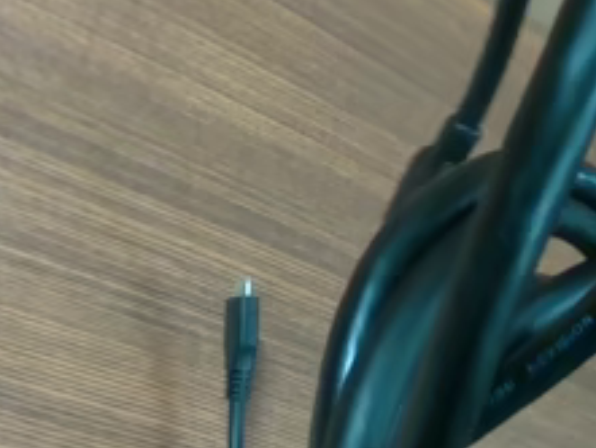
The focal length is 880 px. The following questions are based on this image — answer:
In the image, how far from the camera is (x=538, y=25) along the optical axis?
0.54m

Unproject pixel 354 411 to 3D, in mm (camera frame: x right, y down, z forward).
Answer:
(6, 18, 83)

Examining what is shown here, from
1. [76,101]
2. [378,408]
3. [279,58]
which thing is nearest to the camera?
[378,408]

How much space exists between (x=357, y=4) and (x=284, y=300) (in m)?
0.19

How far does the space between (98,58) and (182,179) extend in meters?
0.06

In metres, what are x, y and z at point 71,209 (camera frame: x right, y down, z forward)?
(-0.087, -0.006, 0.348)

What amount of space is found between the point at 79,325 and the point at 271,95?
0.498 feet

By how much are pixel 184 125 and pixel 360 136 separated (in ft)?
0.32

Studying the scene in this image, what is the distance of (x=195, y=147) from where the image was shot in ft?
1.28

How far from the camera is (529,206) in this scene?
0.07m

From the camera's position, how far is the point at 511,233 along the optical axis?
0.07 meters

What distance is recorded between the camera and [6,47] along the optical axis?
36.1 cm

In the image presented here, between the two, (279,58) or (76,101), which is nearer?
(76,101)

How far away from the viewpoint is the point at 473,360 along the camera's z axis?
2.93 inches

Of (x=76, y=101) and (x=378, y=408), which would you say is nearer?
(x=378, y=408)

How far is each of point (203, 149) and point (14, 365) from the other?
0.13 meters

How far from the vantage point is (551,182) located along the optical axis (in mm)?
68

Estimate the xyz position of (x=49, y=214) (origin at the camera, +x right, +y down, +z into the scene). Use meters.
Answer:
(-0.094, -0.003, 0.342)

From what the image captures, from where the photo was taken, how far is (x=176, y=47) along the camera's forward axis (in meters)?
0.41

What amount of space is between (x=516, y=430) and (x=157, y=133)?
0.724 feet

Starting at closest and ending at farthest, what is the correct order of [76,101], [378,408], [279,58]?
1. [378,408]
2. [76,101]
3. [279,58]

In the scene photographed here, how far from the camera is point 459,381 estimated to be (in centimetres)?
7.5
